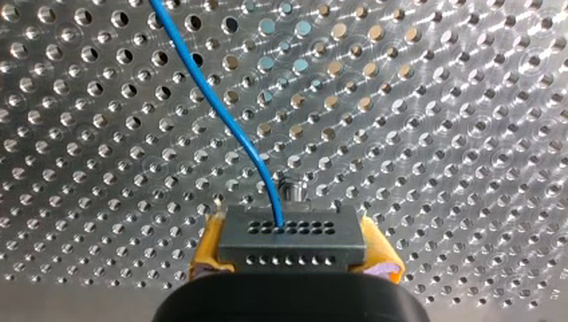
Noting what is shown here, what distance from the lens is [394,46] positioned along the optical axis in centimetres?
22.5

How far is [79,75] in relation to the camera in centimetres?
23.6

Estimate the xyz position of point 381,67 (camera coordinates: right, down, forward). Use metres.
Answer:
(0.055, -0.060, 0.231)

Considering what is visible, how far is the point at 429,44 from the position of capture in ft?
0.737

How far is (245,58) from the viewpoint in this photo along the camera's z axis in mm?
230

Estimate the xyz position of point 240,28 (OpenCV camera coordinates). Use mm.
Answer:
(-25, -79, 223)

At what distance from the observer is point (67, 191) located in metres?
0.274

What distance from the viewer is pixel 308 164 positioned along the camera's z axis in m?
0.260

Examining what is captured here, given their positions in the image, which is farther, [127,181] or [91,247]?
[91,247]

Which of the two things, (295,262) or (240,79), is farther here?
(240,79)

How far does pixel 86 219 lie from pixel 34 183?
40mm

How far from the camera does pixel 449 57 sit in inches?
8.95

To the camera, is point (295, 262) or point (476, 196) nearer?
point (295, 262)

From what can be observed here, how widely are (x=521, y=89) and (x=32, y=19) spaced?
10.98 inches

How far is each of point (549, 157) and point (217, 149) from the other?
0.687 ft

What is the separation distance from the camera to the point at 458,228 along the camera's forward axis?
0.919ft

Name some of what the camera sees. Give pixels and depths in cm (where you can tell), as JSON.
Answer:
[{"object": "grey connector", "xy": [292, 232]}, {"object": "blue cable", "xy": [221, 106]}, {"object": "perforated table", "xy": [434, 134], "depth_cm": 24.9}]

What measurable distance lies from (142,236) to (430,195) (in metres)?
0.202
